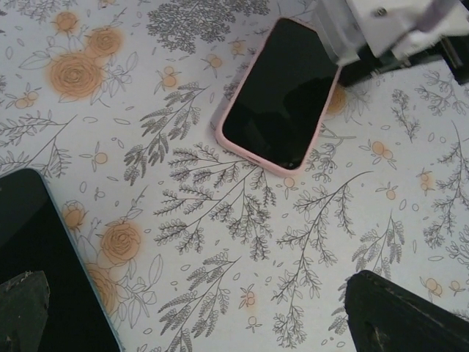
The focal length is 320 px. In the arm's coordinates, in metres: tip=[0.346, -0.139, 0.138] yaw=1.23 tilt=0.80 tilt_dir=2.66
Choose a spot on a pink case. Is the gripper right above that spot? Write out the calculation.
Pink case: pixel (234, 148)
Spot straight below the gripper: (170, 291)
Error right in the image ~ 0.049 m
Error up in the image ~ 0.105 m
Image right, in the arm's axes = (cos(yaw), sin(yaw)) = (cos(1.23), sin(1.23)) = (0.334, 0.942)
Image up, in the arm's axes = (-sin(yaw), cos(yaw)) = (-0.942, 0.334)
Move = error right * image right + error up * image up = 0.049 * (0.334, 0.942) + 0.105 * (-0.942, 0.334) = (-0.083, 0.081) m
New position = tip + move = (0.346, -0.139) + (-0.083, 0.081) = (0.263, -0.058) m
Distance to move = sqrt((-0.083)**2 + 0.081**2) = 0.116 m
Lined up (within 0.02 m)? 0.116 >= 0.02, so no
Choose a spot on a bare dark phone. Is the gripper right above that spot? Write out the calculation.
Bare dark phone: pixel (6, 238)
Spot straight below the gripper: (170, 291)
Error right in the image ~ -0.107 m
Error up in the image ~ 0.032 m
Image right, in the arm's axes = (cos(yaw), sin(yaw)) = (cos(1.23), sin(1.23)) = (0.334, 0.942)
Image up, in the arm's axes = (-sin(yaw), cos(yaw)) = (-0.942, 0.334)
Move = error right * image right + error up * image up = -0.107 * (0.334, 0.942) + 0.032 * (-0.942, 0.334) = (-0.066, -0.090) m
New position = tip + move = (0.346, -0.139) + (-0.066, -0.090) = (0.280, -0.229) m
Distance to move = sqrt((-0.066)**2 + (-0.090)**2) = 0.112 m
Lined up (within 0.02 m)? 0.112 >= 0.02, so no
